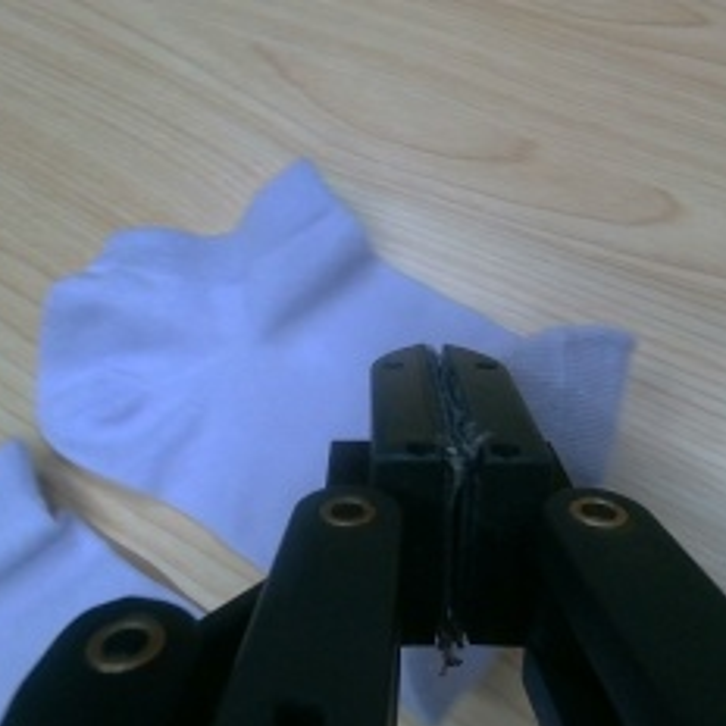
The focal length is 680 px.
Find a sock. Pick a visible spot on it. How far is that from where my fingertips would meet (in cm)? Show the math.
Where the fingertips would meet: pixel (418, 414), depth ≈ 11.2 cm
Sock: pixel (217, 336), depth ≈ 18.0 cm
Forward = object depth − fingertip depth = 18.0 − 11.2 = 6.8 cm
Right of the fingertips ≈ -4.8 cm
Down from the fingertips ≈ -1.7 cm
Distance = √(forward² + right² + down²) = √(6.8² + (-4.8)² + (-1.7)²) = 8.5 cm
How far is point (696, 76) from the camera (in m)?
0.190
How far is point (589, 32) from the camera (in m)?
0.201
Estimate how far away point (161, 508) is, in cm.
17.0
